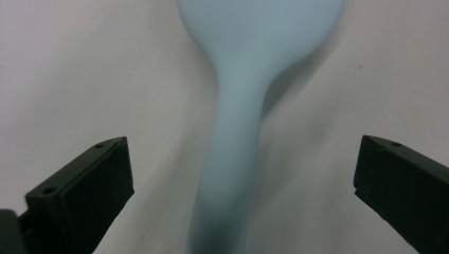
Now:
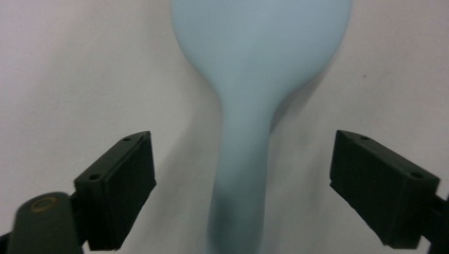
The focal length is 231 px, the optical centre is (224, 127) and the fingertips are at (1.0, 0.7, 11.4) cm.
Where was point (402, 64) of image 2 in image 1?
[399, 57]
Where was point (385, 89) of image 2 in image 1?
[382, 81]
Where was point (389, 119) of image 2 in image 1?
[385, 112]
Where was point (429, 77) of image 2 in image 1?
[425, 72]
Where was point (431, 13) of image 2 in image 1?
[428, 10]
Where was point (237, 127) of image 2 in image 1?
[230, 109]
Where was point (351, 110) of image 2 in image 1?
[347, 101]
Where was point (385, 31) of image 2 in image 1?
[382, 25]
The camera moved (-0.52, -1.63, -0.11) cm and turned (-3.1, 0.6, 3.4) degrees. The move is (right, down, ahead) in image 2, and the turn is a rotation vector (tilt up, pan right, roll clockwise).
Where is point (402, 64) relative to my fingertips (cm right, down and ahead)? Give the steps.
In image 1: (399, 57)
Lens distortion: small
With the camera's turn undone = (399, 57) rotated by (3.1, -0.6, -3.4) degrees = (394, 33)
Disparity in y = 33 - 64 = -31 px
Pixels from centre = 33 - 127 = -94 px
Depth = (focal length * move down - pixels from centre * move ahead) / disparity = (231 * (-1.63) - (-94) * (-0.11)) / (-31) = (-376.53 - 10.34) / (-31) = -386.87 / (-31) = 12.5 cm
Right of the camera: about 9.8 cm
Down from the camera: about -3.5 cm
From the fingertips = (right, down, depth) - fingertips = (9.8, -3.5, 12.5) - (1.0, 0.7, 11.4) = (8.8, -4.2, 1.1) cm
Between the fingers? no
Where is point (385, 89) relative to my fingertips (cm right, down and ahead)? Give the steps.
In image 1: (382, 81)
Lens distortion: small
With the camera's turn undone = (382, 81) rotated by (3.1, -0.6, -3.4) degrees = (377, 59)
Disparity in y = 59 - 89 = -30 px
Pixels from centre = 59 - 127 = -68 px
Depth = (focal length * move down - pixels from centre * move ahead) / disparity = (231 * (-1.63) - (-68) * (-0.11)) / (-30) = (-376.53 - 7.48) / (-30) = -384.01 / (-30) = 12.8 cm
Right of the camera: about 9.1 cm
Down from the camera: about -2.1 cm
From the fingertips = (right, down, depth) - fingertips = (9.1, -2.1, 12.8) - (1.0, 0.7, 11.4) = (8.1, -2.8, 1.4) cm
Between the fingers? no
